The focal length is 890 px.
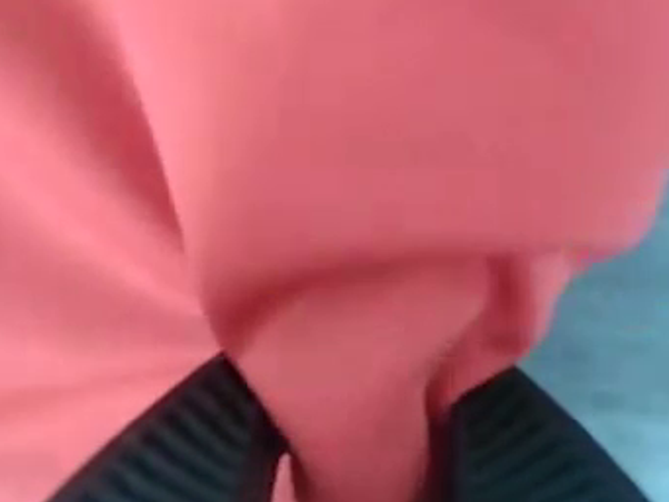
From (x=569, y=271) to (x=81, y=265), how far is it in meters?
0.082

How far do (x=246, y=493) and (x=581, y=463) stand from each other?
0.037 metres

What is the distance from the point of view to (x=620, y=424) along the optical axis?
16.1 centimetres

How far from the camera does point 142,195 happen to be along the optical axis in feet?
0.474

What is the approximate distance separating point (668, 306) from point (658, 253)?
11 mm

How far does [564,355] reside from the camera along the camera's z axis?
155 mm

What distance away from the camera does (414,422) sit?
113mm

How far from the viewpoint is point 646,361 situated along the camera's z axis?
0.500ft

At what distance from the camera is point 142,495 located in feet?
0.314

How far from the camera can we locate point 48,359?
167 millimetres

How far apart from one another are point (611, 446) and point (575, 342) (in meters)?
0.025

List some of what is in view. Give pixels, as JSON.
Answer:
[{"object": "red shirt", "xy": [365, 24]}]

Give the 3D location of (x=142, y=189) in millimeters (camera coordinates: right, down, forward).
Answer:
(-31, -10, 144)

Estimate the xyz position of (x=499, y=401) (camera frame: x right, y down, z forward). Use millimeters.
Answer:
(20, 19, 110)

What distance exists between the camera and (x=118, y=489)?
0.096m
